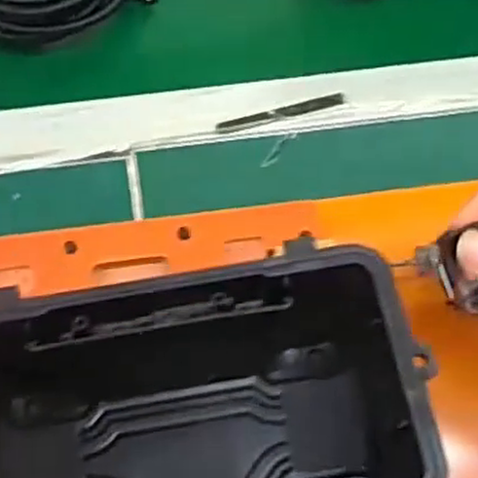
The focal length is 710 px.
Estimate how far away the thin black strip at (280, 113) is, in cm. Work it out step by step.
Edges: (215, 130), (344, 97)
True size ≈ 9.1 cm
Size in the image = √((344 − 215)² + (130 − 97)²) = 133 px
Depth = focal length × true size / size in the image = 710 × 9.1 / 133 = 48.6 cm
